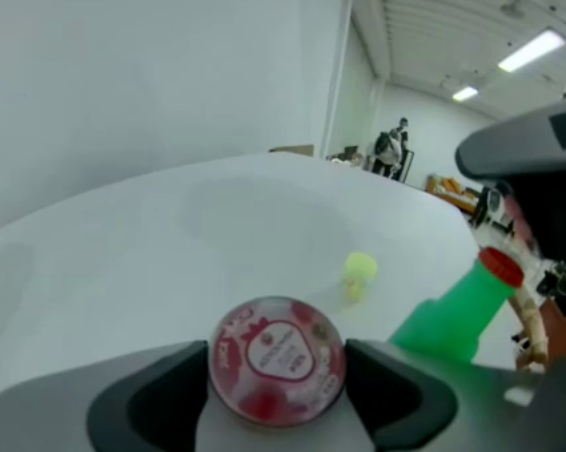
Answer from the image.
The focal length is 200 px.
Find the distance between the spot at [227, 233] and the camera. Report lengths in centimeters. Roughly 20.6 cm from the viewpoint.
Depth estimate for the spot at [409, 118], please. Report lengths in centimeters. The spot at [409, 118] sits about 410.9 cm away.
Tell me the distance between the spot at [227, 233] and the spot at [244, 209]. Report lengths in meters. Best guess: 0.061 m.
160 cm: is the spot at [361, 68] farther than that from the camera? yes
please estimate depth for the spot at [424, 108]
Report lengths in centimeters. I'd say 387.4 cm.
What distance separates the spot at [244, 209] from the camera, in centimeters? Maybe 25.9 cm.
